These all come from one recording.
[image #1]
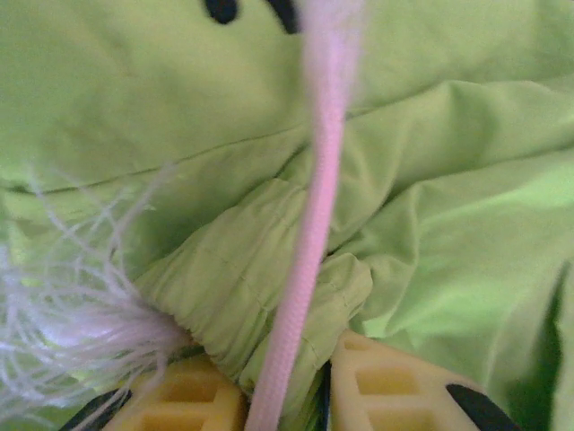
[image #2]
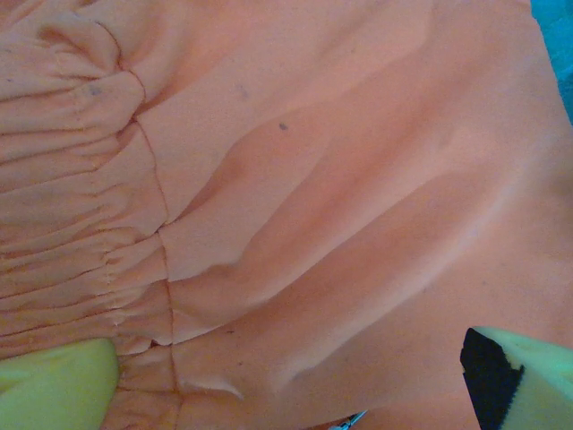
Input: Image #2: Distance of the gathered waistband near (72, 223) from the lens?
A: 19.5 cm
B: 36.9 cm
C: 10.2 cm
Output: C: 10.2 cm
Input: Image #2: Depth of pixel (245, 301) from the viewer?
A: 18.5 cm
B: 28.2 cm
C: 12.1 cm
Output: C: 12.1 cm
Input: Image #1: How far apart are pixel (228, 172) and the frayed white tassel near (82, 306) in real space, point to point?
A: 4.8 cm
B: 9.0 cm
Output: A: 4.8 cm
